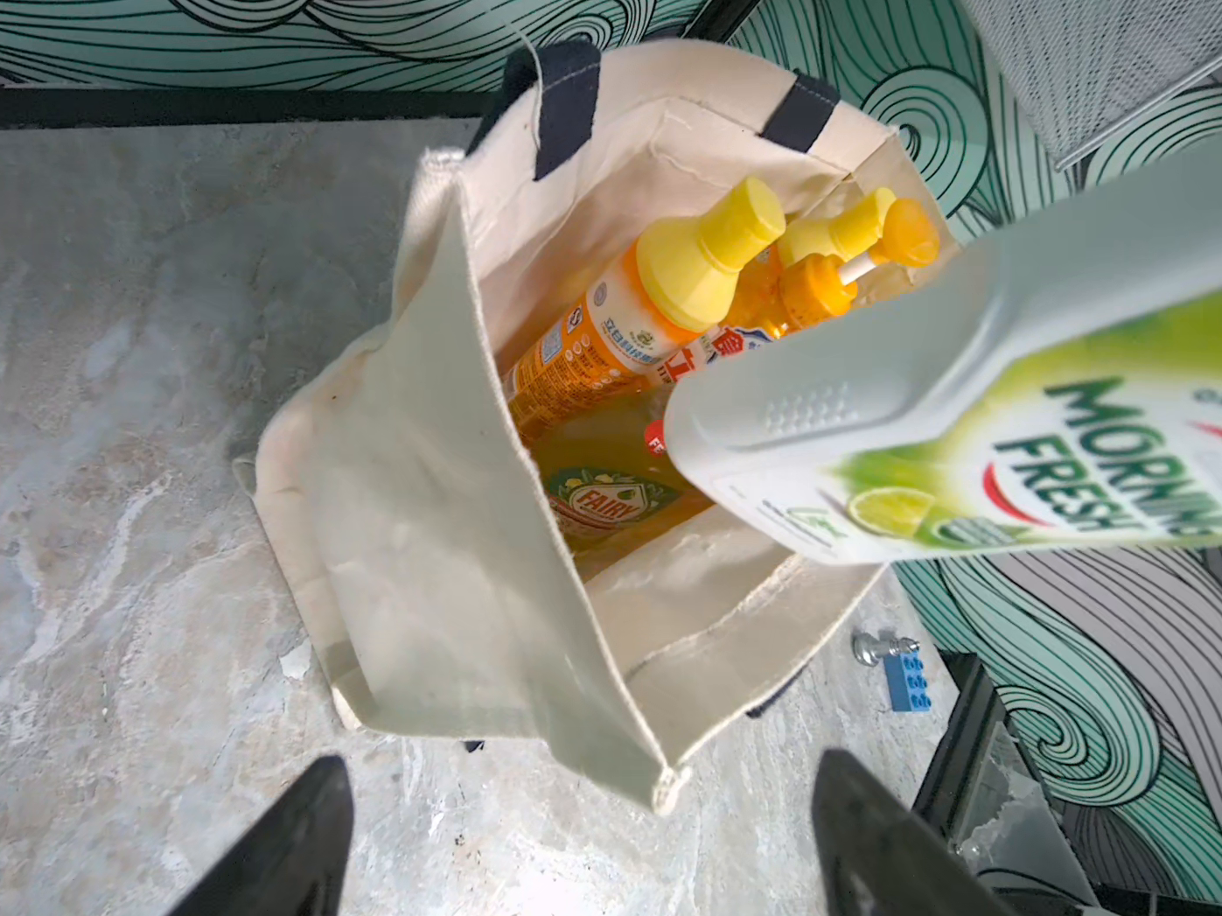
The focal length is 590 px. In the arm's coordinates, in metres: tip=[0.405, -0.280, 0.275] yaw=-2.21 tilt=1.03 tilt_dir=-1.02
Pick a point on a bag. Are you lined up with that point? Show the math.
Bag: pixel (461, 632)
Going straight down, the gripper lands at: (302, 751)
Offset right in the image ≈ 0.017 m
Offset up in the image ≈ 0.035 m
Image right, in the arm's axes = (cos(yaw), sin(yaw)) = (cos(-2.21), sin(-2.21)) = (-0.597, -0.803)
Image up, in the arm's axes = (-sin(yaw), cos(yaw)) = (0.803, -0.597)
Move = offset right · image right + offset up · image up = 0.017 · (-0.597, -0.803) + 0.035 · (0.803, -0.597) = (0.018, -0.035) m
Target = tip + move = (0.405, -0.280) + (0.018, -0.035) = (0.423, -0.315) m
Distance to move = √(0.018² + (-0.035)²) = 0.039 m
Lined up (within 0.02 m)? 0.039 ≥ 0.02, so no
